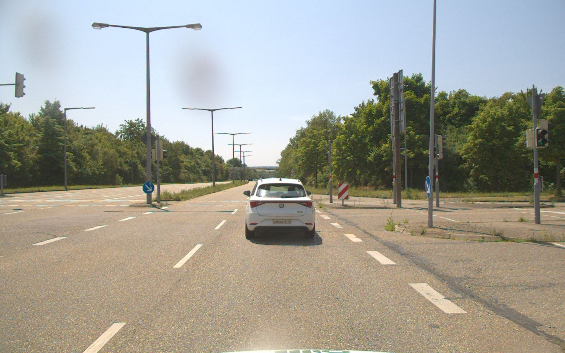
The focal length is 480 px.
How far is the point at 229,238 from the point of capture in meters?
11.7

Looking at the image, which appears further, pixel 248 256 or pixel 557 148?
pixel 557 148

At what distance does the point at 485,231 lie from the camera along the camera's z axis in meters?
12.1

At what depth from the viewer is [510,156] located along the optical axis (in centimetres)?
4231

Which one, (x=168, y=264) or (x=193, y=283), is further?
(x=168, y=264)

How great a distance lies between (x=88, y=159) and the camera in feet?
221

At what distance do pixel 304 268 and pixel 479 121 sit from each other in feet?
121

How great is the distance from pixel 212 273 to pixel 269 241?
3604 millimetres

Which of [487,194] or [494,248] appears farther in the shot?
[487,194]

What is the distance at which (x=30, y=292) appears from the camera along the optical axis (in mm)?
6146

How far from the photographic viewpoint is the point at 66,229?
13.8 metres

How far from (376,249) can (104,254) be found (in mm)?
5507

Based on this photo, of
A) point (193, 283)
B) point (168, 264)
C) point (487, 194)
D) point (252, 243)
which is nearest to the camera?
point (193, 283)

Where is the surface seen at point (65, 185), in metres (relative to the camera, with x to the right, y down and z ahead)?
(-25.02, 1.30, 53.53)

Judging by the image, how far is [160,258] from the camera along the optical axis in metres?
8.81

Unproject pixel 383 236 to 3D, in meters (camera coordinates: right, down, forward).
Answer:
(2.42, 1.52, 11.96)

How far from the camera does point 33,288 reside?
6515mm

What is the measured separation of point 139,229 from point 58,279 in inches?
263

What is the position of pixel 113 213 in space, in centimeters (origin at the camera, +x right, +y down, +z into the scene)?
(-719, 158, 1970)

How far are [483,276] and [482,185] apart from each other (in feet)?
126

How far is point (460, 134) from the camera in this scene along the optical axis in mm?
48361

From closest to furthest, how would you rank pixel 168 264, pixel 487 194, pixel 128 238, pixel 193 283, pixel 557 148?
pixel 193 283
pixel 168 264
pixel 128 238
pixel 557 148
pixel 487 194

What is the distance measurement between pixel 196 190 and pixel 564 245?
31.9 meters
